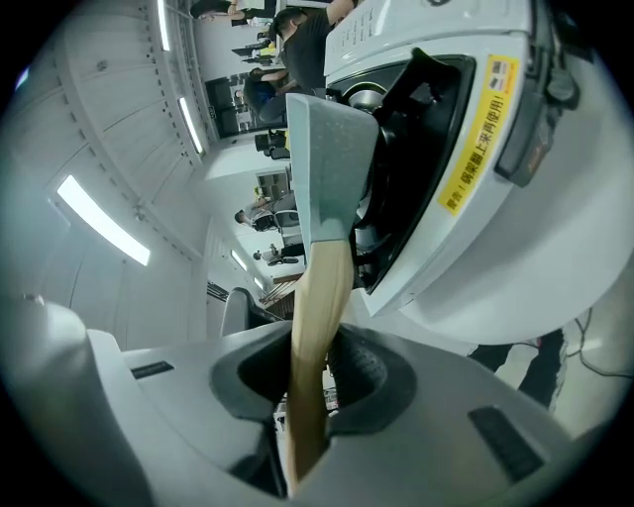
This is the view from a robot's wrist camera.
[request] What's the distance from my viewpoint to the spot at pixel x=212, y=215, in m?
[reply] Roughly 3.080 m
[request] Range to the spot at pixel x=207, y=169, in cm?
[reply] Roughly 254.4 cm
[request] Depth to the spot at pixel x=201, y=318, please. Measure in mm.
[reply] Roughly 2072 mm
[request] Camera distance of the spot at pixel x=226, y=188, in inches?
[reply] Roughly 104.5 in
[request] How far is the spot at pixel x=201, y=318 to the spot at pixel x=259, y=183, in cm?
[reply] Roughly 268.4 cm
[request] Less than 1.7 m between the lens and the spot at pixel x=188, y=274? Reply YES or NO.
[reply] NO
